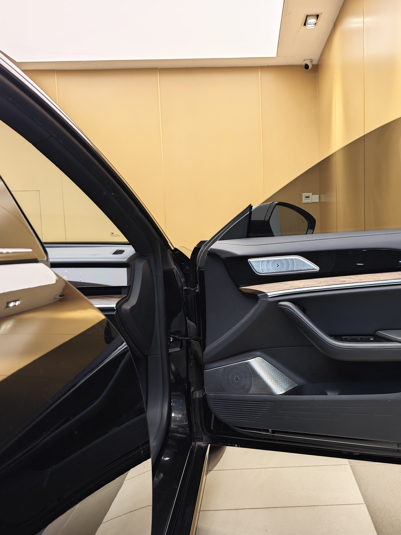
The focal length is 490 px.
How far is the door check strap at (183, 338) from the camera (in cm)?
166.5
